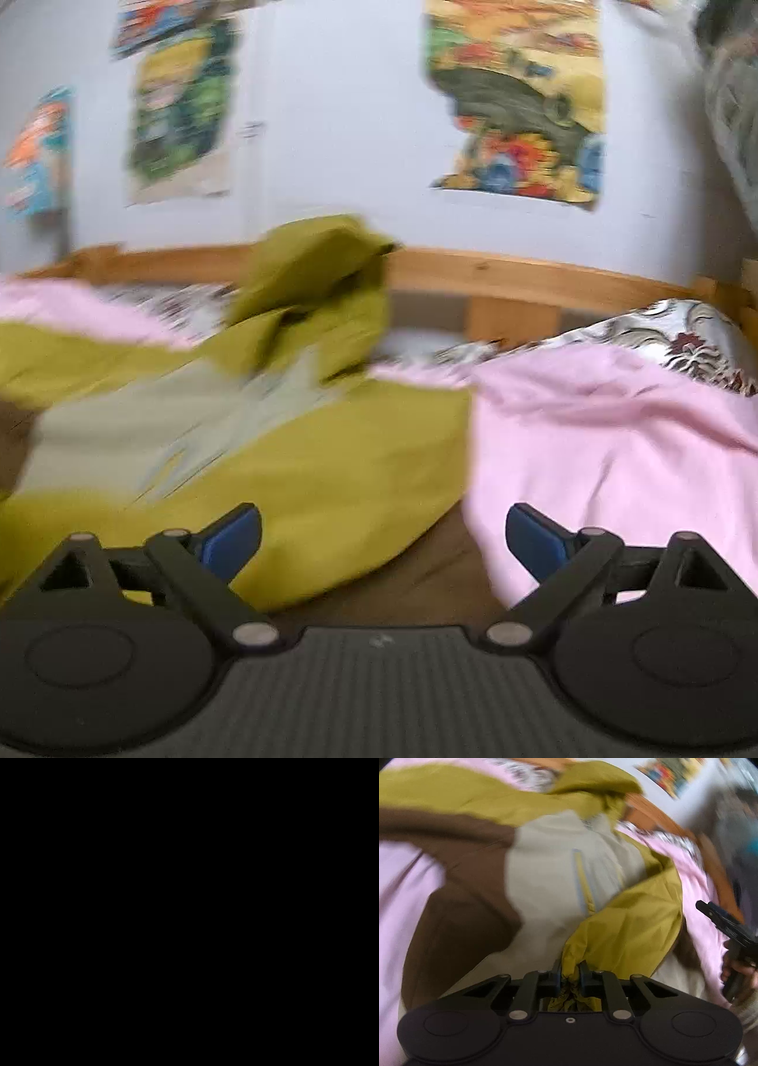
Prompt: Can you tell me whether the surface at (577, 906) or the surface at (460, 963) is closer to the camera?
a: the surface at (460, 963)
b: the surface at (577, 906)
Response: a

Prompt: is the surface at (473, 968) closer than 22 cm to the camera
a: No
b: Yes
Response: b

Prompt: Tell me if the surface at (511, 1045) is beyond 2.3 cm from the camera.
a: No
b: Yes
Response: b

Prompt: Determine the distance from the surface at (457, 877) to the surface at (460, 963).
a: 5.7 cm
b: 9.8 cm
c: 29.2 cm
d: 16.9 cm
Response: b

Prompt: In this picture, how far from the camera is the surface at (522, 798)?
a: 13.5 cm
b: 26.2 cm
c: 98.9 cm
d: 50.9 cm
Response: b

Prompt: Guess how far the surface at (596, 875) is from the lens.
a: 32.2 cm
b: 57.6 cm
c: 102.9 cm
d: 183.9 cm
Response: a

Prompt: Camera-to-surface at (457, 877) range?
a: 8.1 cm
b: 17.3 cm
Response: b

Prompt: How long would a straight line from the surface at (596, 875) to the surface at (577, 906) be?
a: 9.6 cm
b: 25.1 cm
c: 6.0 cm
d: 15.5 cm
Response: a

